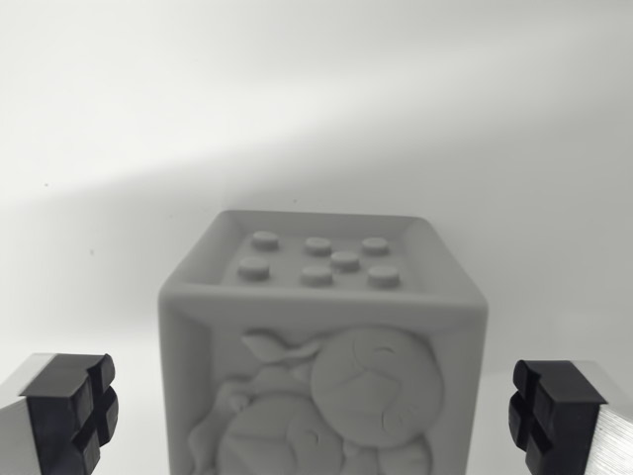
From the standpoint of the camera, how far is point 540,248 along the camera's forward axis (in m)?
0.134

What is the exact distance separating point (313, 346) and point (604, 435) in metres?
0.053

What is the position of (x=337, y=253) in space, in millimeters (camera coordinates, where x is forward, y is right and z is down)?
(107, 3, 3)

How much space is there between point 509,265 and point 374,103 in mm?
57

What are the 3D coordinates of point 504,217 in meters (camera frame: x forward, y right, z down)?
(0.131, 0.047, -0.006)

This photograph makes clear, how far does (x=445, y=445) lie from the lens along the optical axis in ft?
0.297

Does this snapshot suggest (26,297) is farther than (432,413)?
Yes

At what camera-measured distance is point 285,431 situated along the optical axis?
0.092m

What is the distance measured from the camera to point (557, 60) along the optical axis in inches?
4.73

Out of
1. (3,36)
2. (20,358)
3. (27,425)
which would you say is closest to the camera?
(27,425)

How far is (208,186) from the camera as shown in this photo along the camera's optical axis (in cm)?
12.9

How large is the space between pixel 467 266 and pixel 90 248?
0.330 ft

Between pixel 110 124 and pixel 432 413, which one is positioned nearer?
pixel 432 413

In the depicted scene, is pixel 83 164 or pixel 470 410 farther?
pixel 83 164

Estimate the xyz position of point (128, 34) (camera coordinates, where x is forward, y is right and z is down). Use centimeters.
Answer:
(11.8, -4.6, -4.8)

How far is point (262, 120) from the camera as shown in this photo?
0.124 metres

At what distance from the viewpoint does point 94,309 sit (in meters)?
0.139

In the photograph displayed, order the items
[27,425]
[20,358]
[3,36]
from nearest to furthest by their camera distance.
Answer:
[27,425] → [3,36] → [20,358]

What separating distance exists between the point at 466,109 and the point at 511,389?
8.1 centimetres

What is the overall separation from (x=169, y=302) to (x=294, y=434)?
34 millimetres

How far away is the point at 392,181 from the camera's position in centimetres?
12.8

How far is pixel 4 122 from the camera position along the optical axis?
0.407 ft

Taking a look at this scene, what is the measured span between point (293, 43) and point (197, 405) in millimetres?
83
